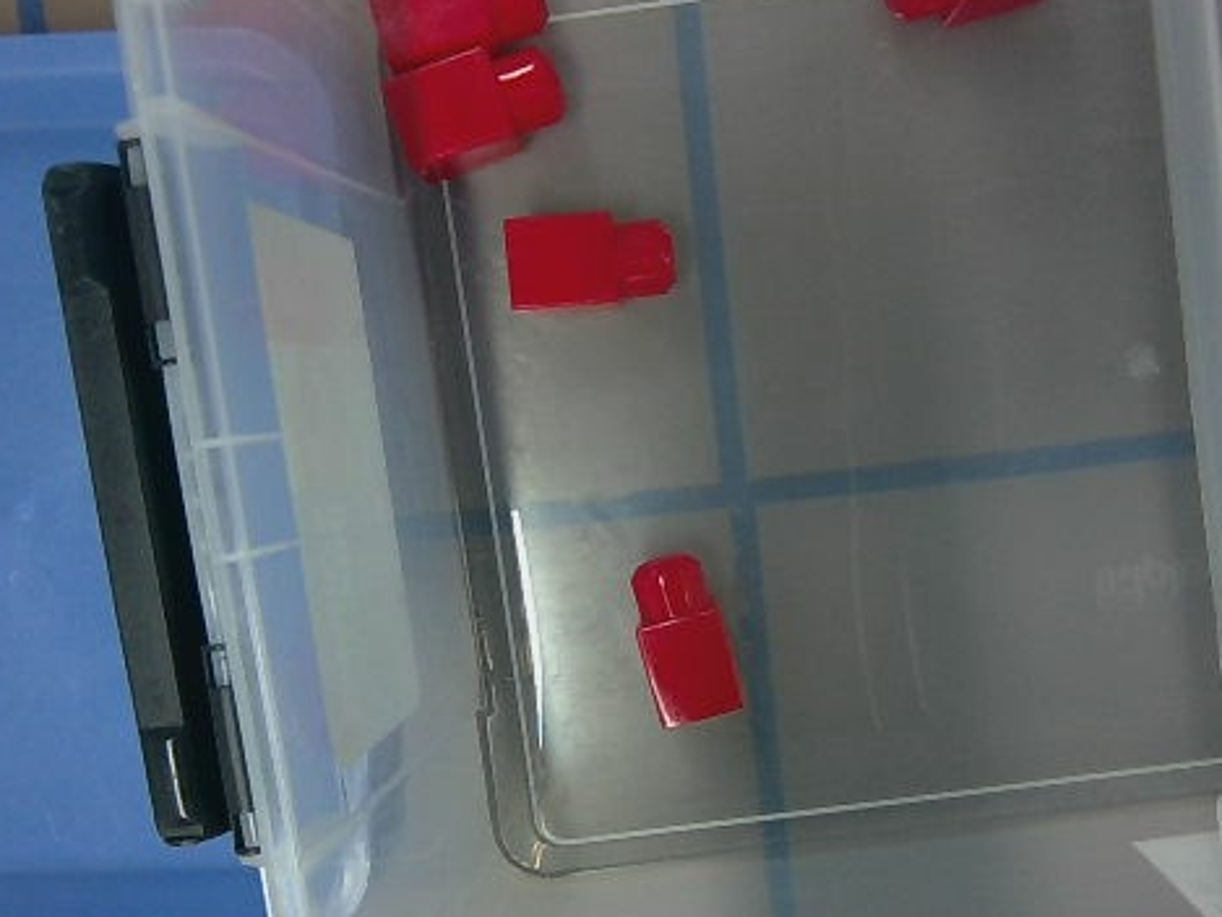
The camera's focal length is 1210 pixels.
So how long's the red block at pixel (571, 256)? A rough figure will do.
The maximum extent of the red block at pixel (571, 256) is roughly 2 in.

From where this photo was taken, how far away is the red block at pixel (571, 256)? A rough figure will do.
Relative to the camera, the red block at pixel (571, 256) sits at a depth of 16 in.

Wider than 0.5 in? I mean the red block at pixel (571, 256).
Yes

